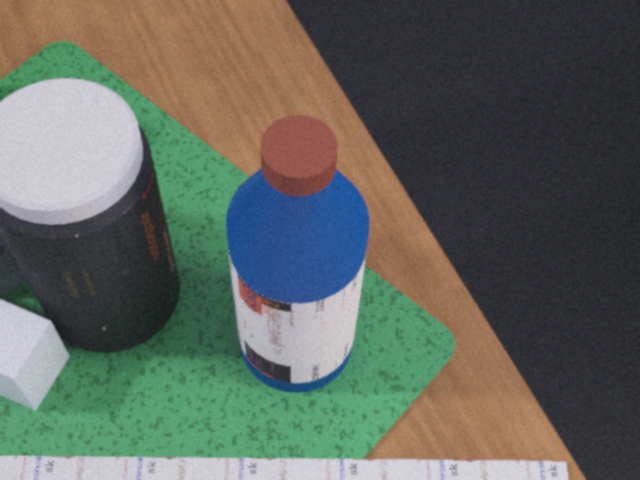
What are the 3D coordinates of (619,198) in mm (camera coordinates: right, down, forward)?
(422, -59, 1299)

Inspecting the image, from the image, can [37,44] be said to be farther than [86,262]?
Yes

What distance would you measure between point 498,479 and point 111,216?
0.793 feet

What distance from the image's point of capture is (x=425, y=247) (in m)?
0.553

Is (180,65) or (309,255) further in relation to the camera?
(180,65)

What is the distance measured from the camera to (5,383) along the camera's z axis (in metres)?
0.467

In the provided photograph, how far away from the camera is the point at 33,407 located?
48.7 centimetres

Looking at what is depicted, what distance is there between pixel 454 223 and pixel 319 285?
2.943 feet

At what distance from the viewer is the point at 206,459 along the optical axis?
0.481 m

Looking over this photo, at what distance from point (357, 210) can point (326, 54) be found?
3.468 ft

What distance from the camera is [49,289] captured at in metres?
0.443

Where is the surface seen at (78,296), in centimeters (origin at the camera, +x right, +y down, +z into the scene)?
(-11.6, 2.7, 44.4)

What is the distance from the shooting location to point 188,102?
602mm

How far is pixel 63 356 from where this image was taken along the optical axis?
50.0cm

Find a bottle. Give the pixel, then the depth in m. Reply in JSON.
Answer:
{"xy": [297, 258], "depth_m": 0.383}

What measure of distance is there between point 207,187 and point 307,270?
7.71 inches

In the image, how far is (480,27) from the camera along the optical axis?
57.23 inches

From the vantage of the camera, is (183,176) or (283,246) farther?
(183,176)
